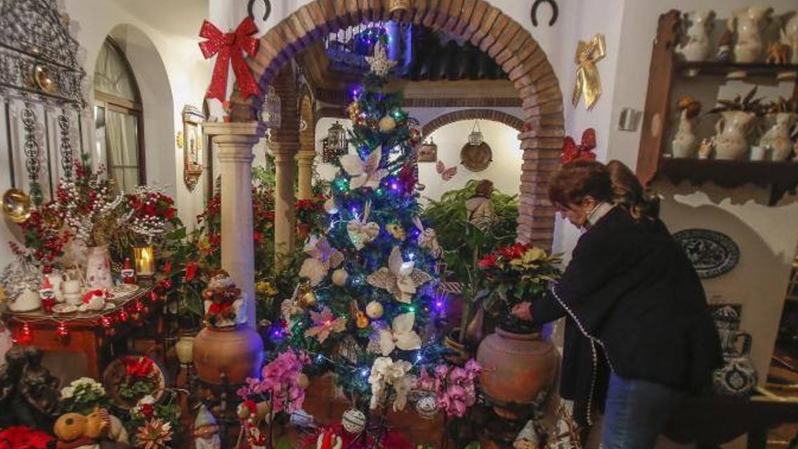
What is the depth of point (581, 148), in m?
2.941
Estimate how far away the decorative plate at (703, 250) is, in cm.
279.5
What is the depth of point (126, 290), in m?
3.508
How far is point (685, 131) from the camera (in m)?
2.502
